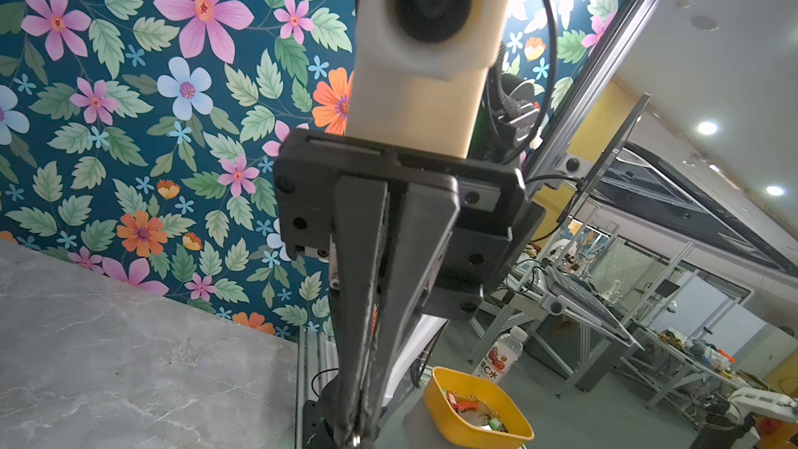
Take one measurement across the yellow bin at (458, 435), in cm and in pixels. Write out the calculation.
Real size ≈ 26.3 cm
Edges: (424, 398), (532, 429)
Apparent size = sqrt((532 - 424)^2 + (429 - 398)^2) = 112 px
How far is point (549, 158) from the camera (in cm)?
67.3
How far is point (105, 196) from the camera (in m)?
0.630
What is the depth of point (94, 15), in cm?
52.6
